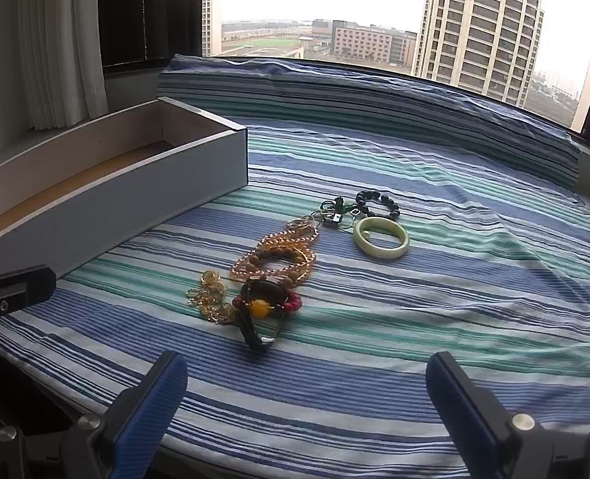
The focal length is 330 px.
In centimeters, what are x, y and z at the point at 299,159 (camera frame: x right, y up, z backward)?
(0.8, 15.3, -61.8)

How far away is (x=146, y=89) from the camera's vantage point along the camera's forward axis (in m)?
0.862

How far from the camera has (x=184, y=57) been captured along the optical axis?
84.0 cm

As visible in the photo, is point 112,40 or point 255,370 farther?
point 112,40

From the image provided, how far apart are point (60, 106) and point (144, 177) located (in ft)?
2.558

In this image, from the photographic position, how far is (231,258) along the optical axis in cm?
40.1

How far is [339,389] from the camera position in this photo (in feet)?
0.897

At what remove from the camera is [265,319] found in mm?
310

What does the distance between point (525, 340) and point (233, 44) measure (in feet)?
3.427

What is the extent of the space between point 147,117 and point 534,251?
794mm

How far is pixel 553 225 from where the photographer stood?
1.681ft

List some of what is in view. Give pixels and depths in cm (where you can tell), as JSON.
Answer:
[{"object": "black bead bracelet", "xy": [378, 197]}, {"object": "amber bead", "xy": [265, 304], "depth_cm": 30.5}, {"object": "pale green bangle", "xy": [381, 237]}, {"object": "long white box", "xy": [107, 206], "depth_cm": 37.2}]

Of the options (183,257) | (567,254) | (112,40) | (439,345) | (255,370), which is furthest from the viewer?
(112,40)

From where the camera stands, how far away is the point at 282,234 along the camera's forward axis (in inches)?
16.85

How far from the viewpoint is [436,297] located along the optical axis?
1.190 feet

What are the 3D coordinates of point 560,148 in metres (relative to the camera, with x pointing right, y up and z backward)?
(0.709, 0.261, -0.645)

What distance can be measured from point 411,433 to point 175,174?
1.369 ft

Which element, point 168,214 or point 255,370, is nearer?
point 255,370
